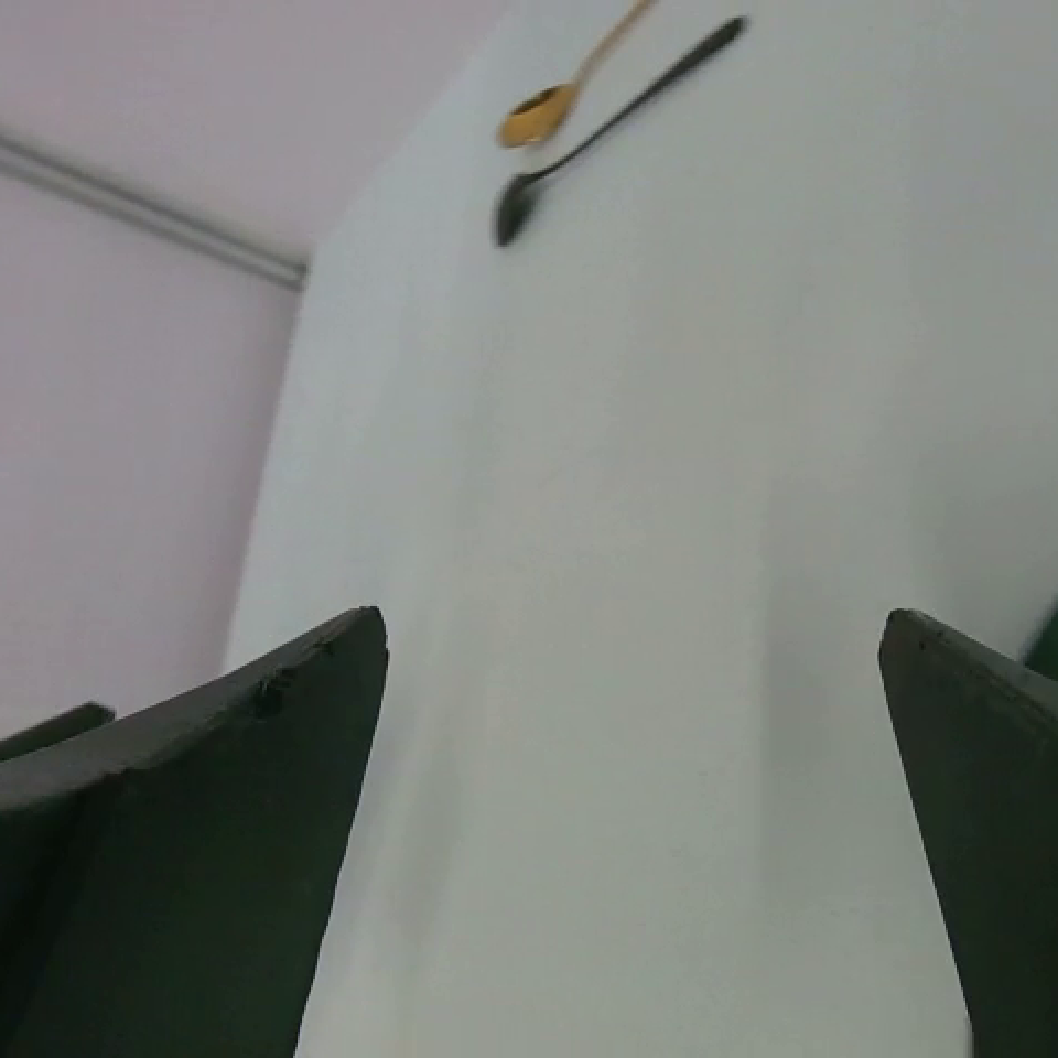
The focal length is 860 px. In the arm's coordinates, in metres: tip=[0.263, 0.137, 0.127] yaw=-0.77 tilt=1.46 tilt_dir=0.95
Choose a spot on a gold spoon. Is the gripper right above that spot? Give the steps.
Gold spoon: pixel (536, 120)
Spot straight below the gripper: (1020, 734)
Gap right in the image ≈ -0.187 m
Gap up in the image ≈ 0.394 m
Image right, in the arm's axes = (cos(yaw), sin(yaw)) = (cos(-0.77), sin(-0.77)) = (0.718, -0.696)
Image up, in the arm's axes = (-sin(yaw), cos(yaw)) = (0.696, 0.718)
Move = gap right × image right + gap up × image up = -0.187 × (0.718, -0.696) + 0.394 × (0.696, 0.718) = (0.140, 0.413) m
New position = tip + move = (0.263, 0.137) + (0.140, 0.413) = (0.403, 0.550) m
Distance to move = √(0.140² + 0.413²) = 0.436 m
Lined up (within 0.02 m)? 0.436 ≥ 0.02, so no
